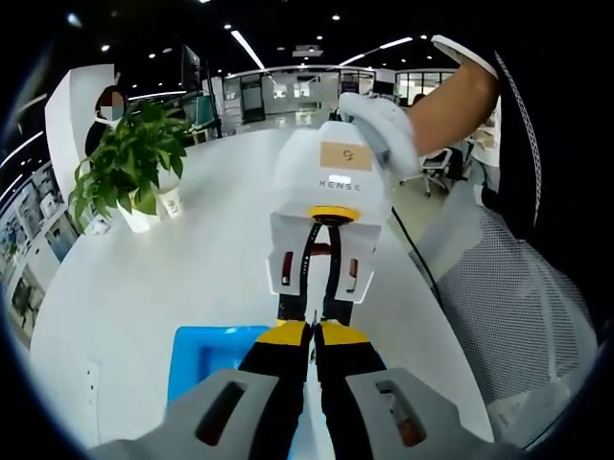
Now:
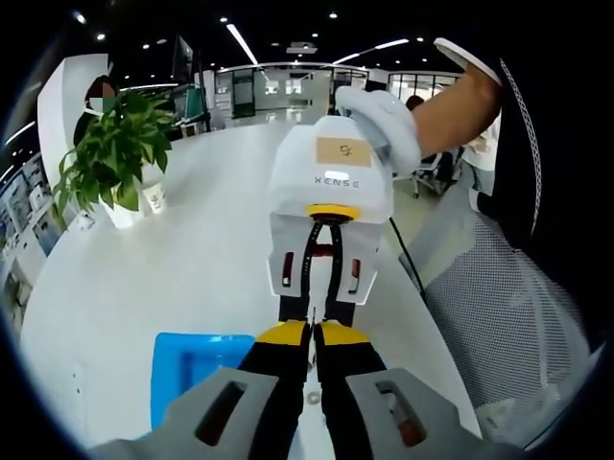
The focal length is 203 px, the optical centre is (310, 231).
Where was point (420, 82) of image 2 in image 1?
[427, 80]
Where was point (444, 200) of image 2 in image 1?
[450, 197]
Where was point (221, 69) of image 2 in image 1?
[228, 75]
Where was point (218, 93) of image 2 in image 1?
[227, 99]
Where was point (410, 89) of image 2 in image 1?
[417, 88]
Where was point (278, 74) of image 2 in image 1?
[286, 78]
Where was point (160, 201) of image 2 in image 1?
[177, 206]
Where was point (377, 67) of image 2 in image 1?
[383, 67]
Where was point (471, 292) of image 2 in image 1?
[480, 285]
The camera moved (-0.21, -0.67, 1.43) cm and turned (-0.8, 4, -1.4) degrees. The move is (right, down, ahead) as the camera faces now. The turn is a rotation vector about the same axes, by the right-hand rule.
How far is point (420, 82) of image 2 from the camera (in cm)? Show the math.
Match in image 1: (427, 80)
Lens distortion: too large to triangulate
Depth ≈ 377.4 cm
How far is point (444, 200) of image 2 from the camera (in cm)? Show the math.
Match in image 1: (450, 197)
Lens distortion: too large to triangulate
Depth ≈ 26.2 cm
